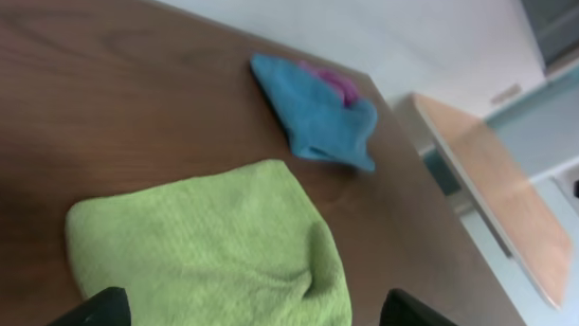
The lateral offset of the green cloth at (213, 245) from the gripper fingertips is 4 centimeters to the left.
The remaining forward travel before the fingers are even with the green cloth at (213, 245) is 21 centimeters.
